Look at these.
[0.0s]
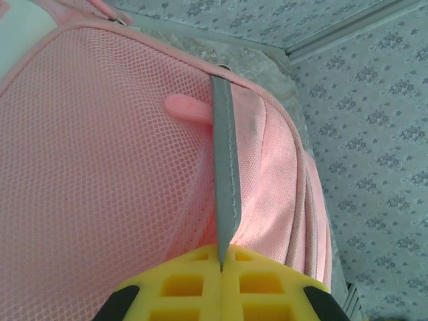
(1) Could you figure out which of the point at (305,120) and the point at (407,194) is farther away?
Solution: the point at (305,120)
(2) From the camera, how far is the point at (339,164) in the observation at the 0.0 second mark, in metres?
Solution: 0.766 meters
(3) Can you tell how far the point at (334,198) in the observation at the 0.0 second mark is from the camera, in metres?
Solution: 0.792 meters
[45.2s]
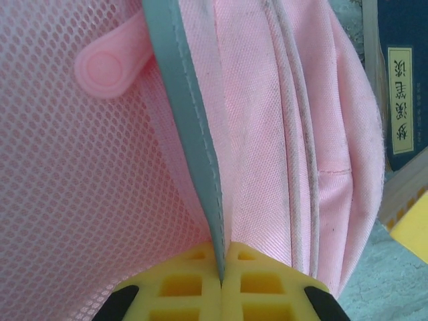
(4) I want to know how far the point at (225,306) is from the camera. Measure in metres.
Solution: 0.056 meters
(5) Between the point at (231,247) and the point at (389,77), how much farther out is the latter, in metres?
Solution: 0.138 meters
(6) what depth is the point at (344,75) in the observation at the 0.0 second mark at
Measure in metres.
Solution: 0.709 meters
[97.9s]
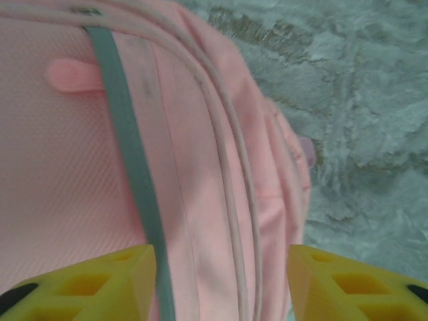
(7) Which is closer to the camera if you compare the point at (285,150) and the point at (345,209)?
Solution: the point at (285,150)
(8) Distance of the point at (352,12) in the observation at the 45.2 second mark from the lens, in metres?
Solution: 0.219 meters
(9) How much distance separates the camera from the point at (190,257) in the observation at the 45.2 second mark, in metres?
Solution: 0.079 meters
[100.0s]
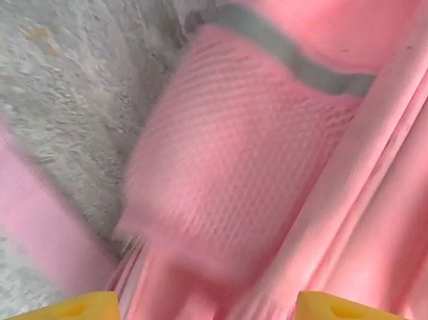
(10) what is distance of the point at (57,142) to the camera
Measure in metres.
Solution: 0.174 meters
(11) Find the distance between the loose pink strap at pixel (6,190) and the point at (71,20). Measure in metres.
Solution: 0.076 meters
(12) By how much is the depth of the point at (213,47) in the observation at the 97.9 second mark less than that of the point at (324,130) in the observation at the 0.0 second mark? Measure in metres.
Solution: 0.602 meters
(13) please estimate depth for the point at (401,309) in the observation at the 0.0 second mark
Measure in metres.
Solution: 0.744 meters
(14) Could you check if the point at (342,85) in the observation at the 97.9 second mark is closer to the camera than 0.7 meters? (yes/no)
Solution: yes
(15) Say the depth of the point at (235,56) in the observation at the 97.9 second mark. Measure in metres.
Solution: 0.178 meters
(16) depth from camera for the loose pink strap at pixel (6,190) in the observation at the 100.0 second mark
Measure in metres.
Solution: 0.168 meters
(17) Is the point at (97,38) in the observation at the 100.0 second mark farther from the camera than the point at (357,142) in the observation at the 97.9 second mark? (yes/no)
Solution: no
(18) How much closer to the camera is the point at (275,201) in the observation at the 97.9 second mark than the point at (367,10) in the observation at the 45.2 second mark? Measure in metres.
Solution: 0.035 meters
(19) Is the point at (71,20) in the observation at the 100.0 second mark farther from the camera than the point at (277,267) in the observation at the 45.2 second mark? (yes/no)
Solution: yes
